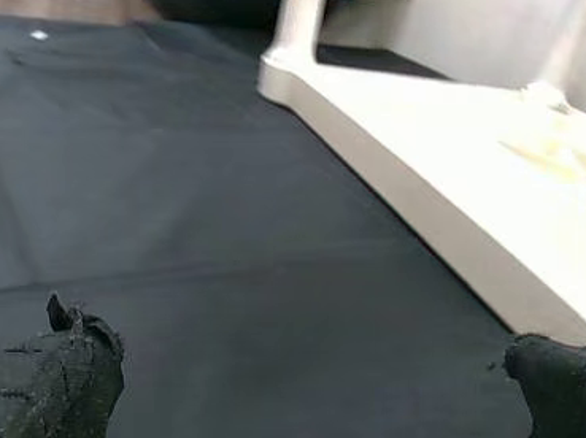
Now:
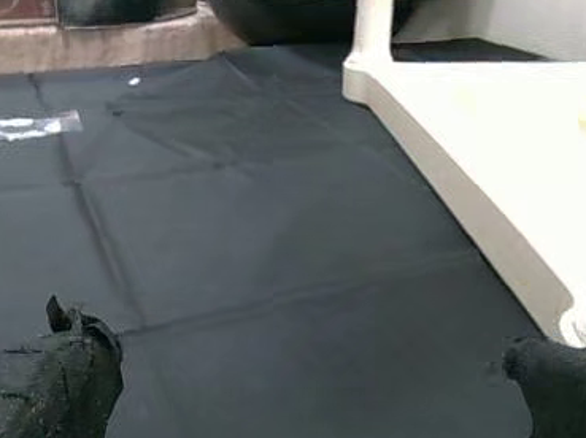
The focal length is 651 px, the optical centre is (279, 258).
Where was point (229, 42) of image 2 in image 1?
[144, 12]
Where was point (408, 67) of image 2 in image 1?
[330, 67]
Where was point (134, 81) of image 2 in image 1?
[39, 35]
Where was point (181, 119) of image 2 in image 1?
[89, 80]
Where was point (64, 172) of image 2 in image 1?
out of view
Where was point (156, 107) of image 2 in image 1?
[62, 64]
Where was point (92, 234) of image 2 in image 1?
out of view
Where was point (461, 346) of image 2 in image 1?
[363, 332]
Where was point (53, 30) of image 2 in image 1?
out of view
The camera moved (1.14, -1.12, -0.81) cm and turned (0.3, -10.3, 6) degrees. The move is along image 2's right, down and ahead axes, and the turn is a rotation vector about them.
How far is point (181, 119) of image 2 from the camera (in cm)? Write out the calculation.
Match in image 1: (89, 80)
Lens distortion: small
With the camera's turn undone = (89, 80) rotated by (-0.3, 10.3, -6) degrees = (194, 104)
Disparity in y = 104 - 119 = -15 px
Pixels from centre = 104 - 258 = -154 px
Depth = (focal length * move down - pixels from centre * move ahead) / disparity = (651 * (-1.12) - (-154) * (-0.81)) / (-15) = (-729.12 - 124.74) / (-15) = -853.86 / (-15) = 56.9 cm
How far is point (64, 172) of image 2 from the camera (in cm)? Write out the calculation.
Match in image 1: out of view, so can't triangulate
Estimated depth ~ 44.5 cm
